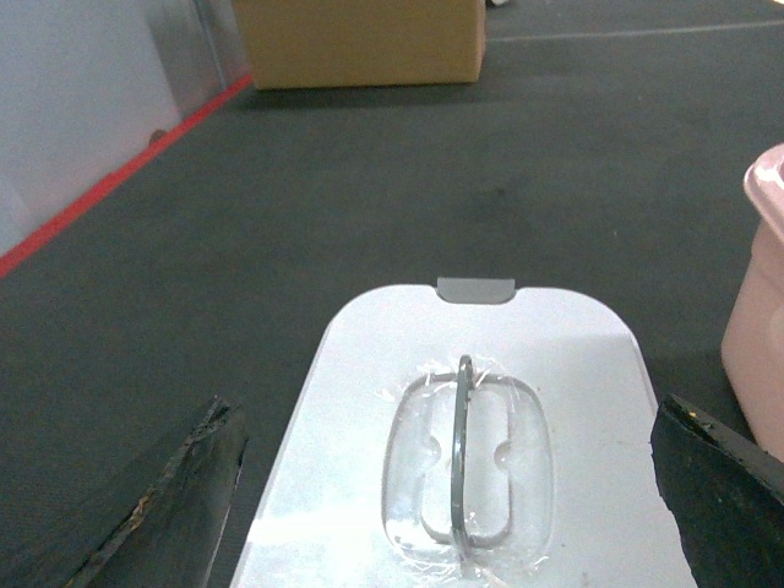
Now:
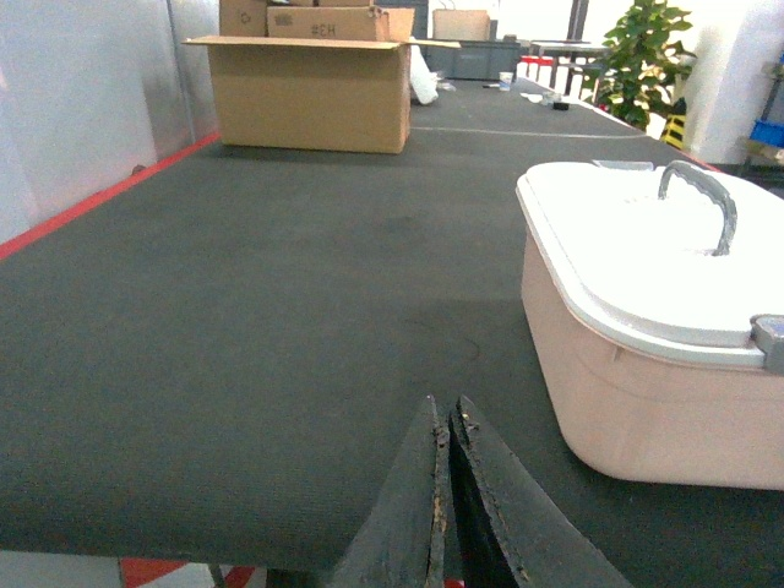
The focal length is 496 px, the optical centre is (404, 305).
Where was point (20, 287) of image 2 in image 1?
out of view
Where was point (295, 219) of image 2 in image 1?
[345, 204]
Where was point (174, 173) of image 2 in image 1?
[197, 138]
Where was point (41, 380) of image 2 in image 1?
out of view
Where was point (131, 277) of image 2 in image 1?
[123, 326]
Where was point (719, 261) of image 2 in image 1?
out of view
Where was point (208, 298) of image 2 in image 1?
[222, 365]
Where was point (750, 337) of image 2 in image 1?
out of view
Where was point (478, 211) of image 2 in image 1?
[601, 170]
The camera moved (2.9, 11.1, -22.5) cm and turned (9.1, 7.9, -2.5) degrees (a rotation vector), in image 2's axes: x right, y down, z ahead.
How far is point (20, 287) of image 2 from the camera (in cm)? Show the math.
In image 1: out of view, so can't triangulate
Depth by eye: about 60.1 cm
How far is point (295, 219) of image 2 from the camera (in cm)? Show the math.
In image 1: (345, 204)
Lens distortion: small
Without the rotation = (345, 204) rotated by (-9.1, -7.9, 2.5) degrees = (279, 279)
Parallax in y = 279 - 219 = 60 px
Pixels from centre = 279 - 305 = -26 px
Depth = (focal length * move down - pixels from centre * move ahead) / parallax = (496 * 11.1 - (-26) * (-22.5)) / 60 = (5505.6 - 585) / 60 = 4920.6 / 60 = 82.0 cm
